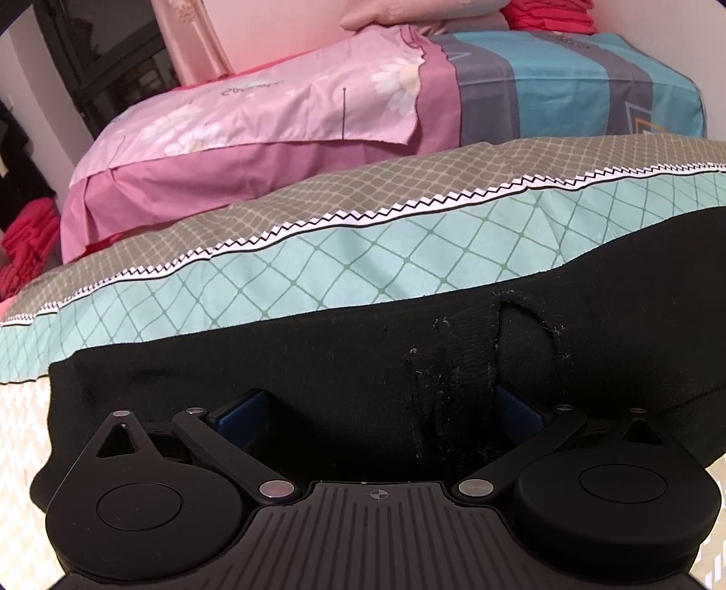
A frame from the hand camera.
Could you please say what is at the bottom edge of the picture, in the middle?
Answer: It is the ridged black body of a gripper.
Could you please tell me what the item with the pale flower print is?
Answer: It is a piece of pink fabric, draped like a cover or pillowcase.
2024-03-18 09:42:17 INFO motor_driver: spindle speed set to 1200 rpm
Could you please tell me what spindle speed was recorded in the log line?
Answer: The recorded spindle speed was 1200 rpm.
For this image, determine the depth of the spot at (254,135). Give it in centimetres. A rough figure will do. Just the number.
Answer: 58
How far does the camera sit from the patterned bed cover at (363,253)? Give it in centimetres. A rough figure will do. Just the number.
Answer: 21
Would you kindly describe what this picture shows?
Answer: A black gripper is held over a dark piece of clothing spread on a patterned bed, with pink and blue bedding and folded red fabric behind it.
